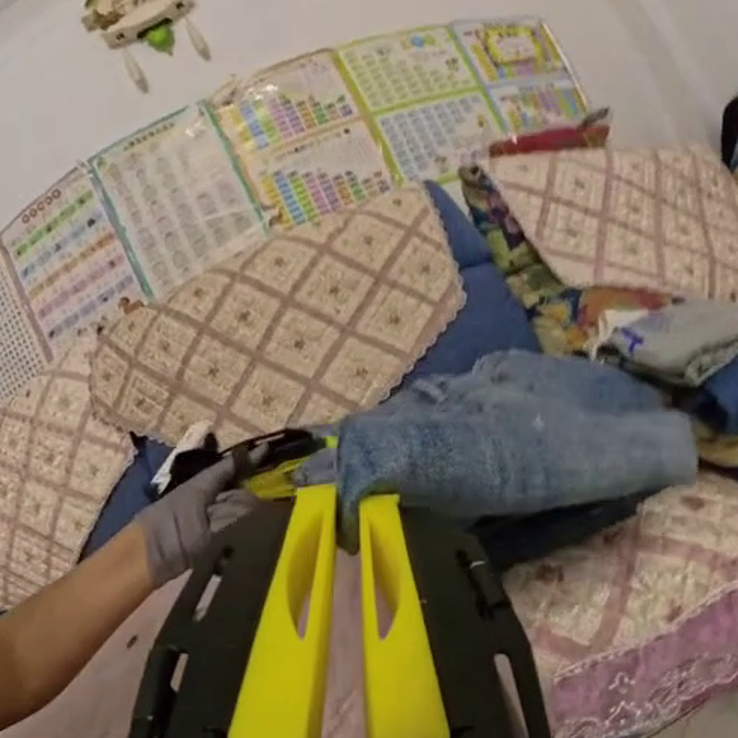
In this photo, of the spot at pixel 53,322 and the spot at pixel 670,521, the more distant one is the spot at pixel 53,322.
In this photo, of the spot at pixel 18,421 and the spot at pixel 725,678, the more distant one is the spot at pixel 18,421.
Measured from the camera, the spot at pixel 85,521 is 3.8 ft away.
Looking through the camera, the spot at pixel 391,227 is about 4.5 ft away.
The spot at pixel 670,521 and the spot at pixel 53,322 are 7.6 ft apart.
Measured in 3D, the distance from the spot at pixel 18,433 to the spot at pixel 85,521 is 1.5 ft.
